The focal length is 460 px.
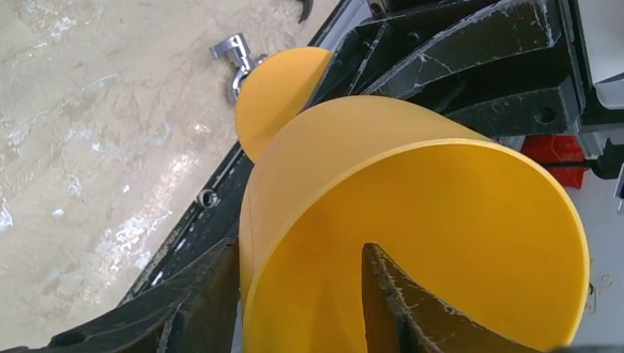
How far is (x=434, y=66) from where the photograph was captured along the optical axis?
0.185 meters

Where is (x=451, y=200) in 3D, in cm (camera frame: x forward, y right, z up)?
(16.0, 4.9, -0.8)

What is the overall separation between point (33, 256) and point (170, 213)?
143 mm

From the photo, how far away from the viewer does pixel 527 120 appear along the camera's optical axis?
7.39 inches

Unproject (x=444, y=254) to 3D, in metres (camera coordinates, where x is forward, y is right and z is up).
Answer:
(0.162, 0.047, -0.028)

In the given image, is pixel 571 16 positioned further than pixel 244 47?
No

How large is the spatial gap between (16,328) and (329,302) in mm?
414

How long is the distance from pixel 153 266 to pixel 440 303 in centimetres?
48.8

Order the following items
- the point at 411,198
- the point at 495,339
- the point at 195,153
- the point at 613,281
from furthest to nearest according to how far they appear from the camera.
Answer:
1. the point at 613,281
2. the point at 195,153
3. the point at 411,198
4. the point at 495,339

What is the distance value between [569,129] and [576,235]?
0.090m

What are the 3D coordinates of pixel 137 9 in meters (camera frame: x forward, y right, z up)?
(0.527, -0.199, 0.191)

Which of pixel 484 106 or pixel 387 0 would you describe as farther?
pixel 387 0

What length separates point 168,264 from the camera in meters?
0.540

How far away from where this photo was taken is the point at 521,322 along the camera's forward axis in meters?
0.133

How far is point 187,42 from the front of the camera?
0.566 m

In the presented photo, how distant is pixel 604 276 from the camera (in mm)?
2324

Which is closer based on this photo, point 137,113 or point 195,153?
point 137,113

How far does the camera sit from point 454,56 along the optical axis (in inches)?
7.13

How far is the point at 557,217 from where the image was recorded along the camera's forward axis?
0.121m

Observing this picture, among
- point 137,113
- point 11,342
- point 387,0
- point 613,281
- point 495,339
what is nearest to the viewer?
point 495,339

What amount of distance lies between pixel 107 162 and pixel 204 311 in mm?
450

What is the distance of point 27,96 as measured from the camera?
1.493ft

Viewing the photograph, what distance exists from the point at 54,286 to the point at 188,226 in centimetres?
15.3
